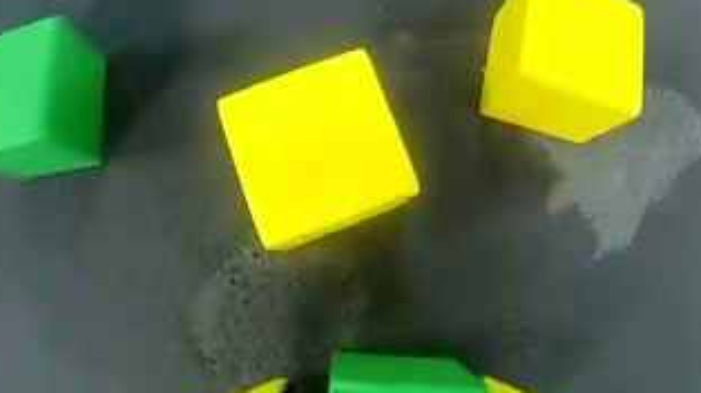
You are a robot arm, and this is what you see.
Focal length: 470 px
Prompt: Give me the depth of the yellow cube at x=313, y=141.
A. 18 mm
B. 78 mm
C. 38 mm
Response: B

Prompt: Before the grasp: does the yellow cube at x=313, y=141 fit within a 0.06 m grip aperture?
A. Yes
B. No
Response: A

